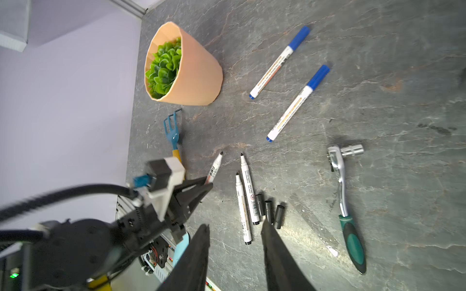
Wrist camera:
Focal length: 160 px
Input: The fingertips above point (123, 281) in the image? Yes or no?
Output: yes
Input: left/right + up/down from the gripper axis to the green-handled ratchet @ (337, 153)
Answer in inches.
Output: 5 inches right, 1 inch down
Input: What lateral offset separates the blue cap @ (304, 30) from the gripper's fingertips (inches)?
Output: 4 inches right
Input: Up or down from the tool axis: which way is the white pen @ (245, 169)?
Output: down
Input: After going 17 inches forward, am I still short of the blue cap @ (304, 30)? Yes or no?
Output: no
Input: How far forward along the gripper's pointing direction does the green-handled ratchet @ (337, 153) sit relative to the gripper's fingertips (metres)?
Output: 0.12 metres
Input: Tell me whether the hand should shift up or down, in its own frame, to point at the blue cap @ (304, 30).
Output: up
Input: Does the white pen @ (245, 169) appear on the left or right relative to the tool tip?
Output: right
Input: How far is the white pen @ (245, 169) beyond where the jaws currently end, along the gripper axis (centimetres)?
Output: 20 centimetres
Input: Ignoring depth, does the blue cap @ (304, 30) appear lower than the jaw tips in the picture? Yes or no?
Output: no
